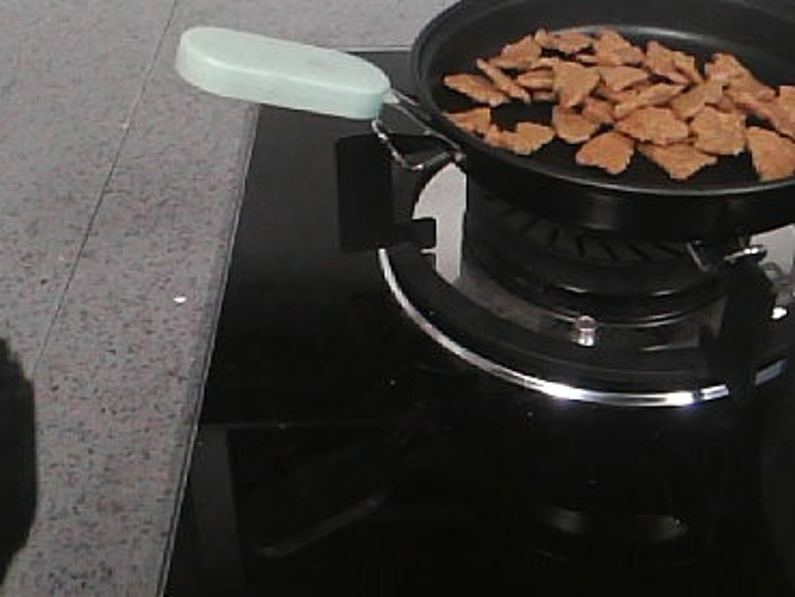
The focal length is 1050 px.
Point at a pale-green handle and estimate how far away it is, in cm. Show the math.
Position in the image: (228, 63)
Edges: (179, 53), (386, 94)
Apparent size = √((386 − 179)² + (94 − 53)²) = 211 px
Real size ≈ 6.2 cm
Distance from the camera = focal length × real size / apparent size = 1050 × 6.2 / 211 = 30.9 cm
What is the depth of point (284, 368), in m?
0.367
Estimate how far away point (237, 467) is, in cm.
33.1
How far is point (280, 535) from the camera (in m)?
0.310
